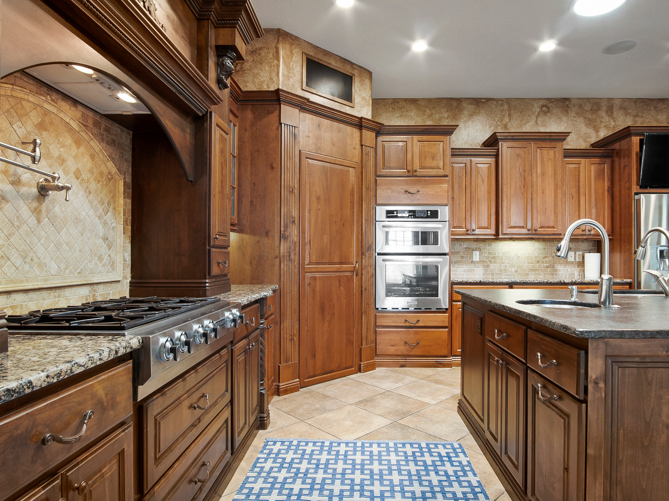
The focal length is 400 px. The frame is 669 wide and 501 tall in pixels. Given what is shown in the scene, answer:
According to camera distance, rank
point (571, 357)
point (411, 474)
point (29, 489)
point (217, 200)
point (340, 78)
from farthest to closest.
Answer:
point (340, 78) → point (217, 200) → point (411, 474) → point (571, 357) → point (29, 489)

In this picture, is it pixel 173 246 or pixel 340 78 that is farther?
pixel 340 78

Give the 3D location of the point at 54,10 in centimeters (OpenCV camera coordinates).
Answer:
(-90, -77, 133)

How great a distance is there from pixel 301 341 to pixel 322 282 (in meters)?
0.55

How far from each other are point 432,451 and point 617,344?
4.63 feet

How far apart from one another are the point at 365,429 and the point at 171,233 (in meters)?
1.73

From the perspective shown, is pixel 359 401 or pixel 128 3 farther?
pixel 359 401

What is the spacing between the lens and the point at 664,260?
3945mm

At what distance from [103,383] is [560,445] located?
146 centimetres

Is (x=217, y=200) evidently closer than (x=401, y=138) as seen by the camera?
Yes

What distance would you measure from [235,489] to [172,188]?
162 cm

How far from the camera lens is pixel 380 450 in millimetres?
2335

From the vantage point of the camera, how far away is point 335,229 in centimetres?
369

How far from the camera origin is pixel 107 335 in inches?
45.5

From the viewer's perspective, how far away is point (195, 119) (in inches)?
93.1

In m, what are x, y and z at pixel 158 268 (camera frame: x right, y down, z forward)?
(-1.00, 0.10, 2.33)

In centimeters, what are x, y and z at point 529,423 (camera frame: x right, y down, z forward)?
(81, 72, 163)

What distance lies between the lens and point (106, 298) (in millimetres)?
2096

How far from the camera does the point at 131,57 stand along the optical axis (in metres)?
1.63

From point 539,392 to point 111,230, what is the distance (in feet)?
7.06

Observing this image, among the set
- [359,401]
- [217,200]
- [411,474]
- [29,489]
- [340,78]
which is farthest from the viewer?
[340,78]

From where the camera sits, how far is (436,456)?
7.38 ft

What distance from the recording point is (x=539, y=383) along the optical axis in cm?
156
